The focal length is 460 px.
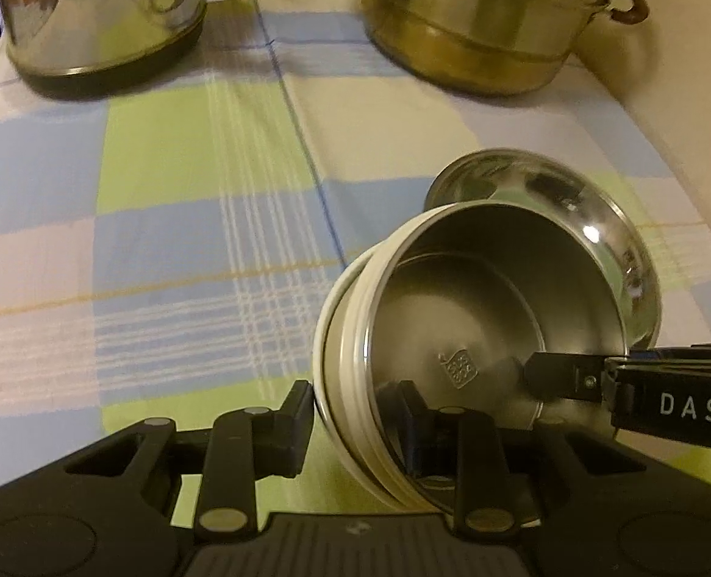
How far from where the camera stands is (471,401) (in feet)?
0.56

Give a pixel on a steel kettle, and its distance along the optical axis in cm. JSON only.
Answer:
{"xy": [106, 9], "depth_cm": 28.9}

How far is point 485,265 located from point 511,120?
13.13 inches

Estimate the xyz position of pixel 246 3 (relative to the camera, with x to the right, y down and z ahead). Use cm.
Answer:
(-14.0, -36.2, 48.4)

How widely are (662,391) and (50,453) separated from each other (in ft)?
0.98

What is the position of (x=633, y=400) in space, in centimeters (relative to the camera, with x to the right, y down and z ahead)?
(8.4, 3.4, 11.6)

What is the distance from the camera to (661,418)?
107 mm

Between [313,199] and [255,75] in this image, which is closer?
[313,199]

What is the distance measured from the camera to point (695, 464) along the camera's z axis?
0.911ft

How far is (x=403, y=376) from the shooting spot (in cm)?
16.6

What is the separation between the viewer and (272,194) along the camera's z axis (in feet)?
1.11

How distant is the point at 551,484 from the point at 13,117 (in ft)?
1.63

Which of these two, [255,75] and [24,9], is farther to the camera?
[255,75]

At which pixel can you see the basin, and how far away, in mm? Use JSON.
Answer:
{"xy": [601, 211], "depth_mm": 353}

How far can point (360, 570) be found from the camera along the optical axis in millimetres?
51

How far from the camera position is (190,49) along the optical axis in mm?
406

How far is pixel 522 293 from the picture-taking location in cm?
17.8

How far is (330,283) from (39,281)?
21.0cm

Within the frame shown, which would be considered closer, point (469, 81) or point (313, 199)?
point (313, 199)
